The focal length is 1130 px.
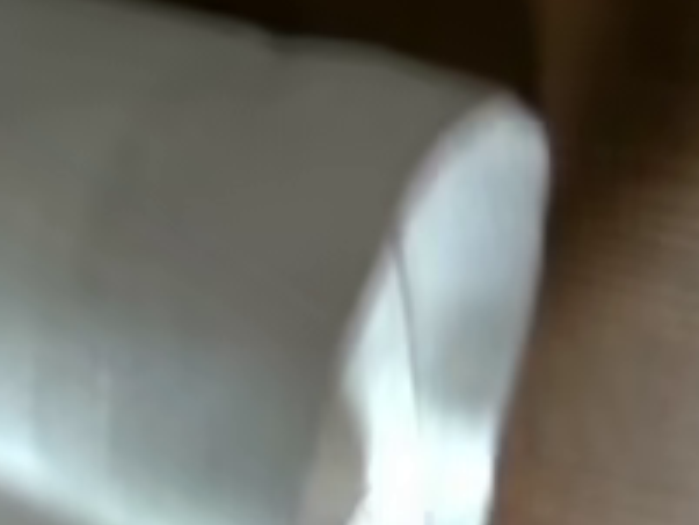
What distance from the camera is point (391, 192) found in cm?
9.2

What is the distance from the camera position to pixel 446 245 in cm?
9.8

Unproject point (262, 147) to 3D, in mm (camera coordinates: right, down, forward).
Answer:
(-8, -10, 96)

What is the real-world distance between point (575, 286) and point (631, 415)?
0.053 feet

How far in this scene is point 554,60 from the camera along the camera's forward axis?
99 millimetres

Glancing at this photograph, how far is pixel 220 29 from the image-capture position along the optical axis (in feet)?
0.35

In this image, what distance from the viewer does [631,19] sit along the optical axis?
3.76 inches

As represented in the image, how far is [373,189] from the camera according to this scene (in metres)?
0.09

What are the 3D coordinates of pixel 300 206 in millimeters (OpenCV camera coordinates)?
(-4, -4, 92)

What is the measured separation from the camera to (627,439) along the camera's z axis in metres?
0.12

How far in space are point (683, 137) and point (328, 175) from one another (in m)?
0.03

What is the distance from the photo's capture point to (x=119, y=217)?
93mm

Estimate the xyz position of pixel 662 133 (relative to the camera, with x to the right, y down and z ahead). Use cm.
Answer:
(2.6, -1.1, 10.0)

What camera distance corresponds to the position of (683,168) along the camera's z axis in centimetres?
10.1

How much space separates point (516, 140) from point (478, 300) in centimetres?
1.6
